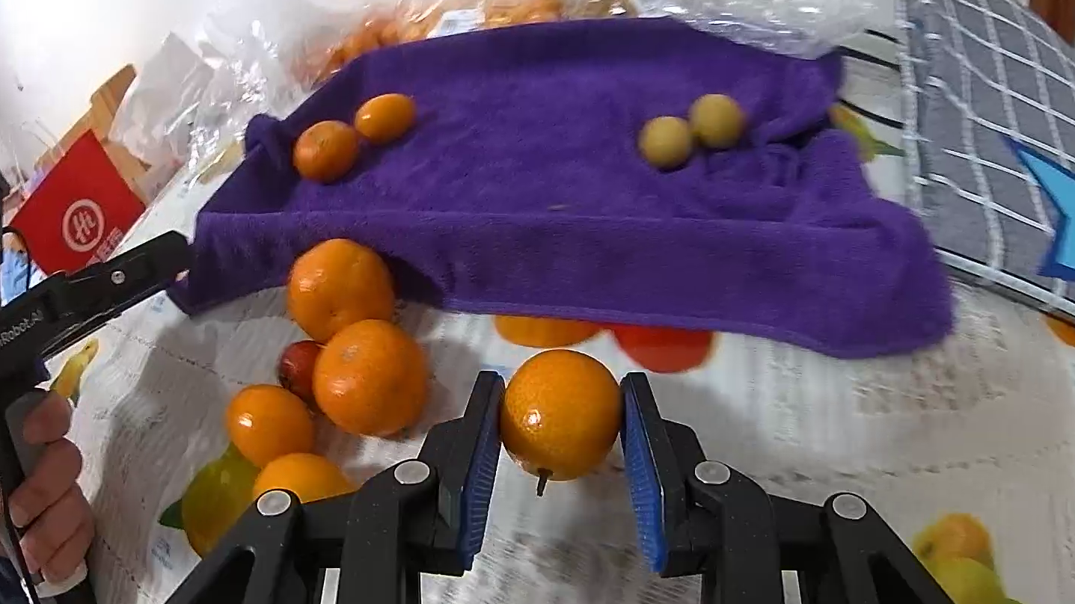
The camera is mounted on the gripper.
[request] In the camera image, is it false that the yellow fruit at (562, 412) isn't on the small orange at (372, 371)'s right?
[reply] yes
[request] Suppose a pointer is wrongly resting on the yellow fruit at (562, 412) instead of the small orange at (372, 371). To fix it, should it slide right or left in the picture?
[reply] left
